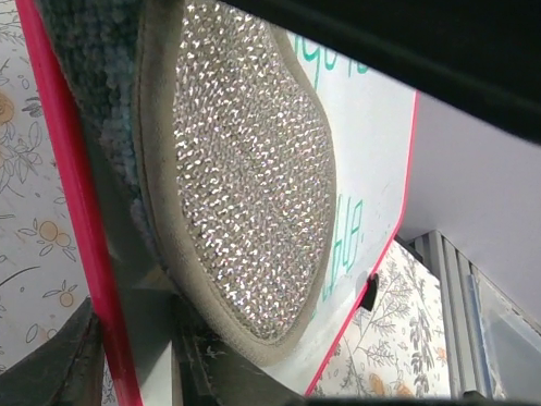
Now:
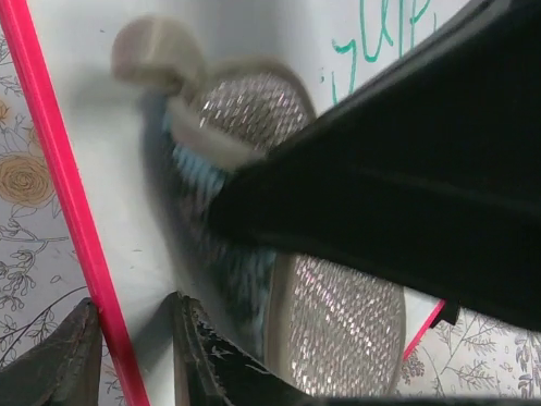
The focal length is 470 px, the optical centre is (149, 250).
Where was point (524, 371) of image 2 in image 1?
[415, 350]
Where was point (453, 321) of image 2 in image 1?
[363, 306]
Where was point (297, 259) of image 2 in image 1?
moved
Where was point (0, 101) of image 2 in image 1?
out of view
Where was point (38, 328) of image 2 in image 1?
out of view
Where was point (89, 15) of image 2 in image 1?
out of view
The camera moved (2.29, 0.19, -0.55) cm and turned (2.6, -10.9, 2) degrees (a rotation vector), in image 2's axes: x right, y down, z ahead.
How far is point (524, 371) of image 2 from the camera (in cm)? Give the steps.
Same point in image 1: (415, 350)
Lens distortion: too large to triangulate
Depth ≈ 39.1 cm
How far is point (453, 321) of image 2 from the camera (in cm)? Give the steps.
Same point in image 1: (363, 306)
Lens distortion: small
Without the rotation = (363, 306) rotated by (-2.6, 10.9, -2) degrees = (487, 326)
Disparity in x = 487 − 453 = 34 px
Pixels from centre = 487 − 149 = 338 px
Depth = (focal length × move right − pixels from centre × move ahead) / disparity = (470 × 2.29 − 338 × (-0.55)) / 34 = (1076.3 − (-185.9)) / 34 = 1262.2 / 34 = 37.1 cm
